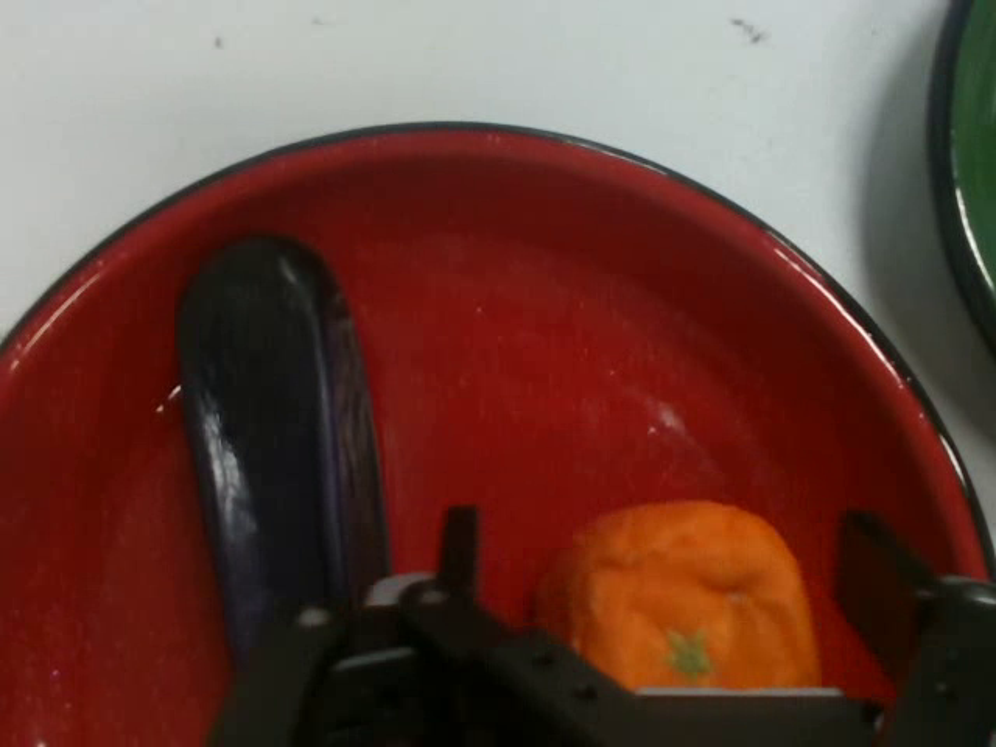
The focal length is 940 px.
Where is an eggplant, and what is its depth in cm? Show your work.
Pixel: (282, 452)
Endpoints: (193, 456), (371, 422)
Apparent size = sqrt((371 - 193)^2 + (456 - 422)^2) = 181 px
Physical size: about 4.2 cm
Depth = focal length * physical size / apparent size = 940 * 4.2 / 181 = 21.8 cm
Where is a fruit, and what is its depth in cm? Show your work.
Pixel: (685, 598)
Endpoints: (540, 594), (806, 594)
Apparent size = 806 - 540 = 266 px
Physical size: about 6.0 cm
Depth = focal length * physical size / apparent size = 940 * 6.0 / 266 = 21.2 cm
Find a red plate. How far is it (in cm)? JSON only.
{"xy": [623, 312], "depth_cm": 24.1}
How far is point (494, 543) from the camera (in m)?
0.24
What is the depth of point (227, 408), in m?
0.22
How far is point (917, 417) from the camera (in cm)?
20.4
